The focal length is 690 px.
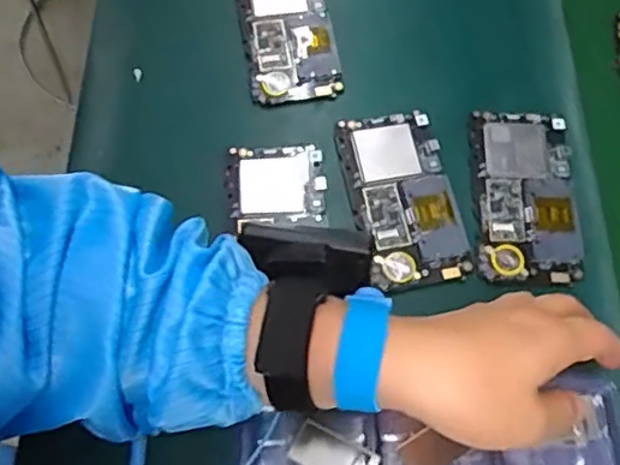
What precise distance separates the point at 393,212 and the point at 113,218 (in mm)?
196

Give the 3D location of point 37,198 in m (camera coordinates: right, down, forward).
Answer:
(-0.132, -0.016, 0.335)

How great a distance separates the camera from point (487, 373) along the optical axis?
295 millimetres

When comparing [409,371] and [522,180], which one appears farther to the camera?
[522,180]

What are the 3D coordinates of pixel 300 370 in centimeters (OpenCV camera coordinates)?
(-0.4, 6.0, 30.1)

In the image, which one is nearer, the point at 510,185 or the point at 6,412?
the point at 6,412

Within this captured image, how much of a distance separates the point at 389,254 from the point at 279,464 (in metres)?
0.15

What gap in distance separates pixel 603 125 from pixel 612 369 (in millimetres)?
324

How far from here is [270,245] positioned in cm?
35.2

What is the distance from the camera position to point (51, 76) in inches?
56.71

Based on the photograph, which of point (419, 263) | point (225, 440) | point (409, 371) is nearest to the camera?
point (409, 371)

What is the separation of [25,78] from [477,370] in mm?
1369

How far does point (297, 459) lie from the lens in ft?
1.18

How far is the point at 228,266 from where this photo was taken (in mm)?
320

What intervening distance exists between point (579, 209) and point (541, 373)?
183mm

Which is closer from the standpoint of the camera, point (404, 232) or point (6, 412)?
point (6, 412)

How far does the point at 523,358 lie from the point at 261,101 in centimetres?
27.4

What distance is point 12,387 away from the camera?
0.30 meters

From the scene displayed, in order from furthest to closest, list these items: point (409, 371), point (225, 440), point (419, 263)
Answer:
point (419, 263) → point (225, 440) → point (409, 371)

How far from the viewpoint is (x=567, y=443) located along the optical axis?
370 millimetres

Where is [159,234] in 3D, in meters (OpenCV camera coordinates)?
(-0.070, 0.001, 0.322)

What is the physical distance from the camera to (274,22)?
517 mm

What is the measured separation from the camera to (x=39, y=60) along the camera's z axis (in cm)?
142.2
